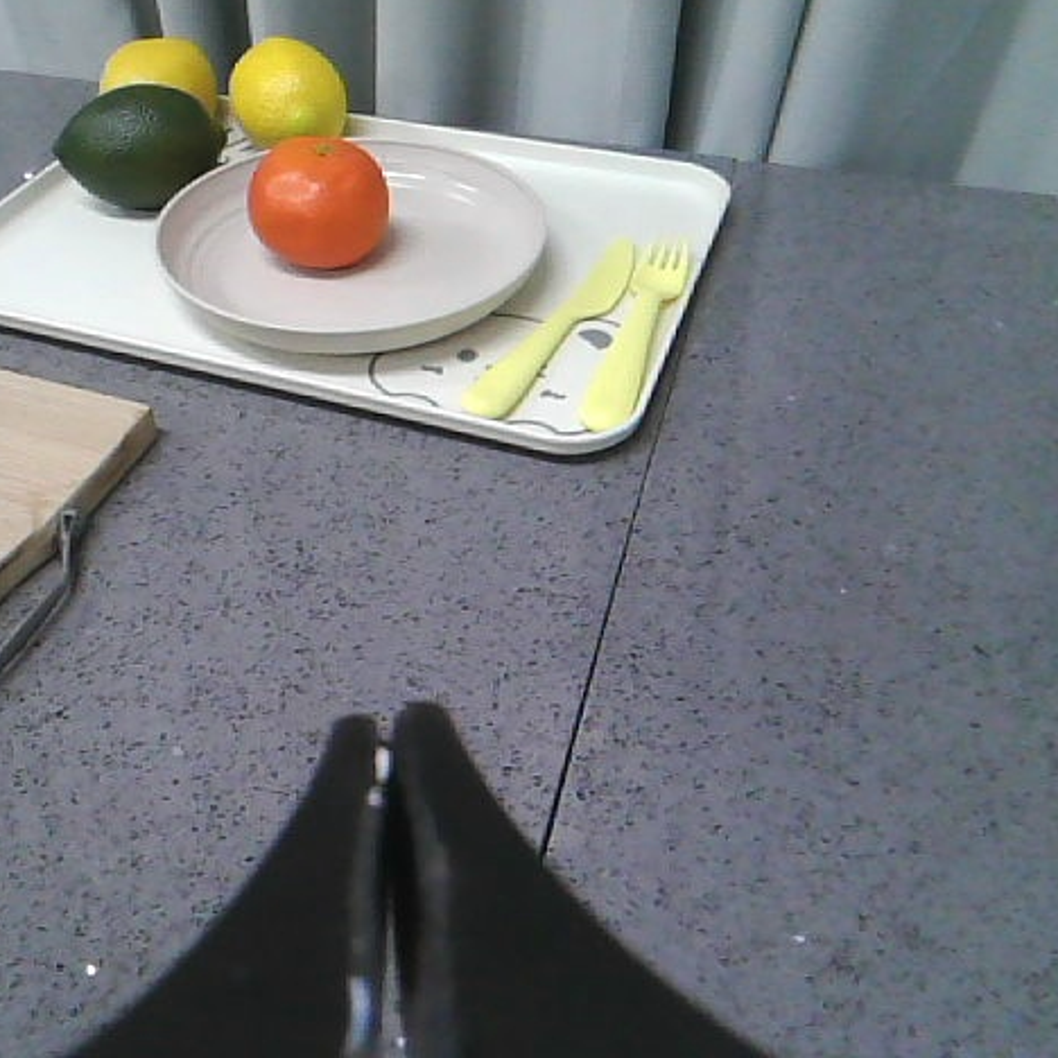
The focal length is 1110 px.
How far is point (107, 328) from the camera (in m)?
0.544
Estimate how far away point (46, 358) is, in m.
0.535
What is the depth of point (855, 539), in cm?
42.5
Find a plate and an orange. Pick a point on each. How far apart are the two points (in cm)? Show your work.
Plate: pixel (462, 245), depth ~ 58.5 cm
Orange: pixel (315, 188), depth ~ 53.9 cm
Offset across the image ~ 7.6 cm
Depth offset = 58.5 - 53.9 = 4.6 cm
Distance = sqrt(offset across the image**2 + depth offset**2) = sqrt(7.6**2 + 4.6**2) = 8.9 cm
